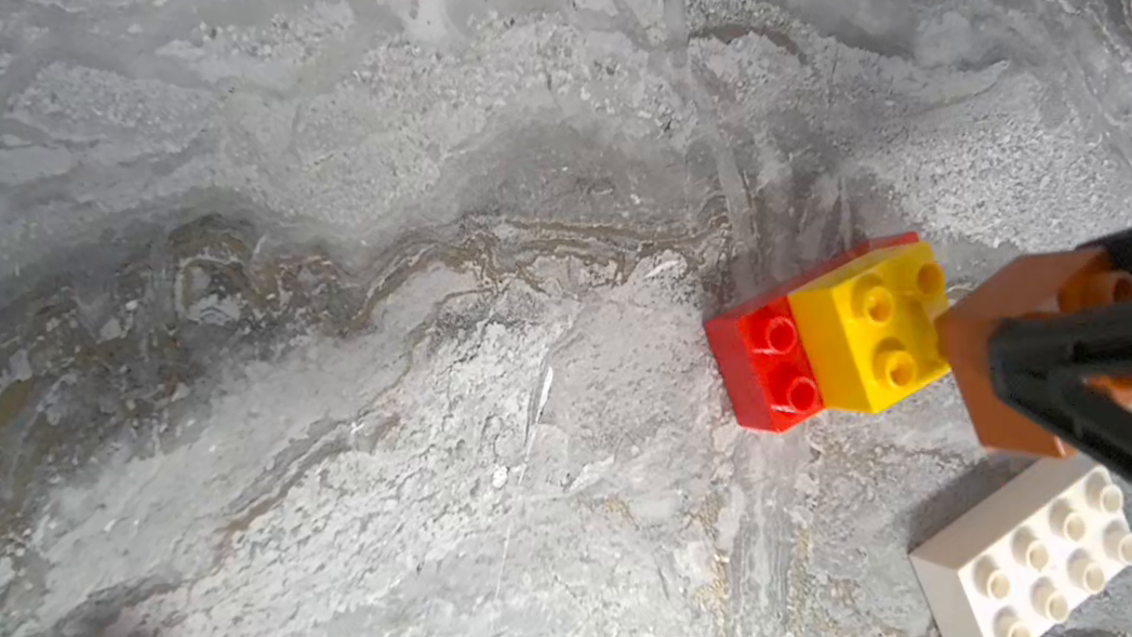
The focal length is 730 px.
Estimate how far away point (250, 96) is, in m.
0.18
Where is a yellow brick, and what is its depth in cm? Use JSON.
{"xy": [868, 310], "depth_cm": 18.1}
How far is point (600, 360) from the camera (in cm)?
20.1
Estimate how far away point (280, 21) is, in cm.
18.1
